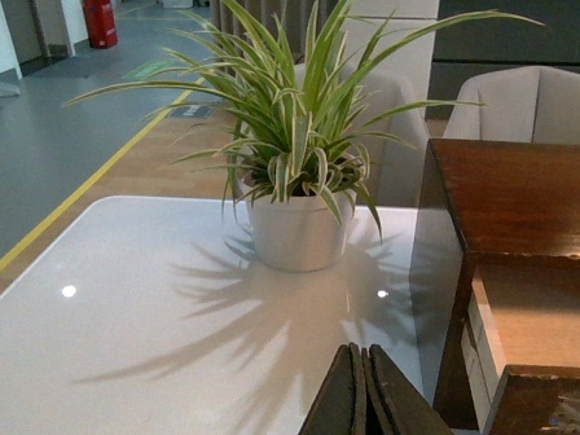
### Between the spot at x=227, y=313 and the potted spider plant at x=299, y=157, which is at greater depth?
The spot at x=227, y=313.

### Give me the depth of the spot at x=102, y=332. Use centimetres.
62.7cm.

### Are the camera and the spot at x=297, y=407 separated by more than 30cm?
Yes.

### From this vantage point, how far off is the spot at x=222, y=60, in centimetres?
67.0cm.

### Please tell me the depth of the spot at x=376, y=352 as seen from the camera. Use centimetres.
9.3cm.

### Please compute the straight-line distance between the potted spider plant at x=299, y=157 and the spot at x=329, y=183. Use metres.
0.122m.

